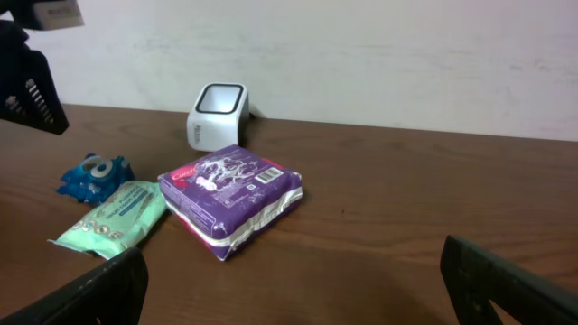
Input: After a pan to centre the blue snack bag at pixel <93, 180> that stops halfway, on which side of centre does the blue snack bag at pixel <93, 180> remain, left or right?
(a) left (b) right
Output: a
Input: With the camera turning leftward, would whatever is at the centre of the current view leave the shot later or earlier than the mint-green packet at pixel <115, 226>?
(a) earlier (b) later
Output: a
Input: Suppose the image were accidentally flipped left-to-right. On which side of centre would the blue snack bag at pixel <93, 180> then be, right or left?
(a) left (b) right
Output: b
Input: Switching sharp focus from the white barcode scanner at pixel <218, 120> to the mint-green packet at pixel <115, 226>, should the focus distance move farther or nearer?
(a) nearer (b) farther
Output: a
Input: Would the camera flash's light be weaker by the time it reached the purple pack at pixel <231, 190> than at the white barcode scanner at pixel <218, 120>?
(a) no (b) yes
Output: a
